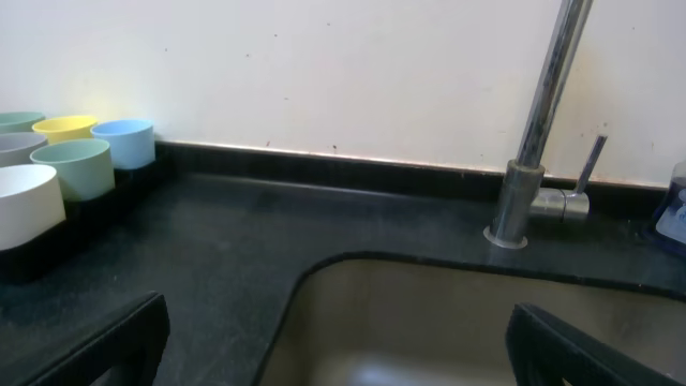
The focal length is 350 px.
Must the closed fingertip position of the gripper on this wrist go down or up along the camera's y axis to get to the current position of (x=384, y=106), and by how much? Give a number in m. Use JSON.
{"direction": "up", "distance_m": 0.155}

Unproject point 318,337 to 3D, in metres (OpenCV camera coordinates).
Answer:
(-0.019, 0.118, 0.294)

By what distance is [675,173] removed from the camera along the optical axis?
434 mm

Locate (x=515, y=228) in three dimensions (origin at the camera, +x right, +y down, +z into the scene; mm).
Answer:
(199, 37, 401)

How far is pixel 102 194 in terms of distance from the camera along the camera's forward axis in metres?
0.409

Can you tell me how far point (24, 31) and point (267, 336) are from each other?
571 millimetres

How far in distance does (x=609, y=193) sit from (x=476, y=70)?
9.61 inches

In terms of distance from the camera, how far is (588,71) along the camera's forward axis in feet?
1.381

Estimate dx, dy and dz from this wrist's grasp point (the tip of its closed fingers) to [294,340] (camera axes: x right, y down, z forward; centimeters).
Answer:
(-3.9, 8.4, 19.1)

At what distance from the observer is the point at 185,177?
21.09 inches

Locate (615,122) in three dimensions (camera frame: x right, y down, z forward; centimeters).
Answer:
(34.9, -9.4, 44.2)

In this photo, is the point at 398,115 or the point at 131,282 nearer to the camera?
the point at 131,282

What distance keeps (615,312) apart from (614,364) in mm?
342

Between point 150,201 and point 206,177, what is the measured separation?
9.2 centimetres

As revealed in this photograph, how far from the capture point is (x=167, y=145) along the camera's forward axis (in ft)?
1.732

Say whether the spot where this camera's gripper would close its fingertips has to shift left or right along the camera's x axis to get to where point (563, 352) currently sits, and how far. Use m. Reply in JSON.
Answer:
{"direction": "right", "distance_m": 0.048}

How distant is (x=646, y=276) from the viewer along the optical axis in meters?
0.360

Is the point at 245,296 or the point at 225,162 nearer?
the point at 245,296

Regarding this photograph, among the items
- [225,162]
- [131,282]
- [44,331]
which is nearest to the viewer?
[44,331]

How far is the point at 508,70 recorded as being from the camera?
0.429 m

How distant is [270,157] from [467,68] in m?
0.290

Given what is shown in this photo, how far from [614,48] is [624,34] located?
16 mm

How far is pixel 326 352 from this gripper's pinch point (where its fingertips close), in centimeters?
20.7

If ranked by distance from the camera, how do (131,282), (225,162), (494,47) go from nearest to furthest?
(131,282), (494,47), (225,162)

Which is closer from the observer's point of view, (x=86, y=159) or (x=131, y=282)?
(x=131, y=282)

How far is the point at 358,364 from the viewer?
27.4cm

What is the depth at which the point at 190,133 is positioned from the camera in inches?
20.88
